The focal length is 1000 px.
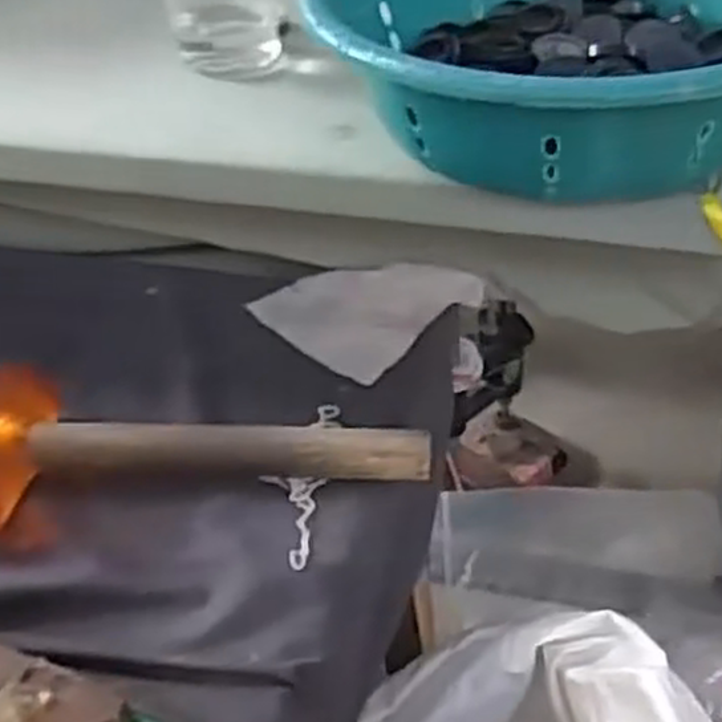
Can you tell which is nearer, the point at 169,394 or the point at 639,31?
the point at 639,31

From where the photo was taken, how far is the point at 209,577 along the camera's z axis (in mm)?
566

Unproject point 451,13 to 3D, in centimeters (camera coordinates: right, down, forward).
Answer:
(5.4, -20.2, 58.6)

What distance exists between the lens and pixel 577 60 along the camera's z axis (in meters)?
0.51

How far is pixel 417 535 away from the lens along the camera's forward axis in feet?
2.27

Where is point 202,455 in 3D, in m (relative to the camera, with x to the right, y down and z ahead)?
(-0.094, 0.057, 0.616)

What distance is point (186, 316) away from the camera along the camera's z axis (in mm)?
732

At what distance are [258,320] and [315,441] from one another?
149 millimetres

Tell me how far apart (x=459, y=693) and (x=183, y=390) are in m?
0.27

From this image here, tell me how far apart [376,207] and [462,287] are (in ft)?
0.65

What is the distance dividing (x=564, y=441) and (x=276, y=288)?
0.61 m

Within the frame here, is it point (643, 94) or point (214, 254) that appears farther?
point (214, 254)

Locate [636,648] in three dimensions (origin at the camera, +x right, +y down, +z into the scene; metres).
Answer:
(0.164, 0.172, 0.582)

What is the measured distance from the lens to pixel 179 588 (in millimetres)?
564

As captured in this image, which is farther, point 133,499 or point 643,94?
point 133,499

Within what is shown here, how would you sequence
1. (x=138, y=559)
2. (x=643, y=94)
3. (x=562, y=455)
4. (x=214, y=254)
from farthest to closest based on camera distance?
(x=562, y=455)
(x=214, y=254)
(x=138, y=559)
(x=643, y=94)

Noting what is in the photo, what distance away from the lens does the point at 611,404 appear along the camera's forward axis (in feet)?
4.12

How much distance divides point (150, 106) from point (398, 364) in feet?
0.73

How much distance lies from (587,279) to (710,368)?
1.912 ft

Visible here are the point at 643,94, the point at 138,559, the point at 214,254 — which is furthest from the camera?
the point at 214,254

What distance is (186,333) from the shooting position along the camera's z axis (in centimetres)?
70.5

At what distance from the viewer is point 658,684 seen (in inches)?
21.96

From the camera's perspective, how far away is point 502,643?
62.1cm
